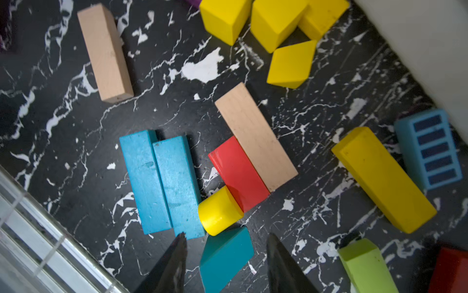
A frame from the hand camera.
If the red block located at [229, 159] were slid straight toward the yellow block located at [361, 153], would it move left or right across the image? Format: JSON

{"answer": "right"}

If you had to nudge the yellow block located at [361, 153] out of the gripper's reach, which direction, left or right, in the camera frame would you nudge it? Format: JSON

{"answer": "right"}

